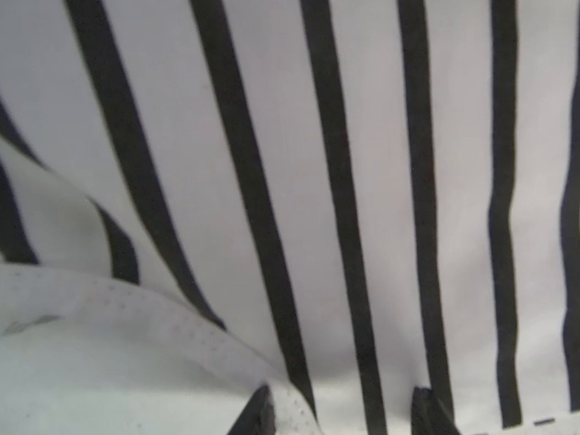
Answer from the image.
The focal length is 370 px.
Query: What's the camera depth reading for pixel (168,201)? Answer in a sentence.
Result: I'd say 8.4 cm.
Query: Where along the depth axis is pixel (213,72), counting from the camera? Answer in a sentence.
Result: It's about 7.3 cm away.
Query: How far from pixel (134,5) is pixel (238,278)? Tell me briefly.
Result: Estimated: 5.5 cm.
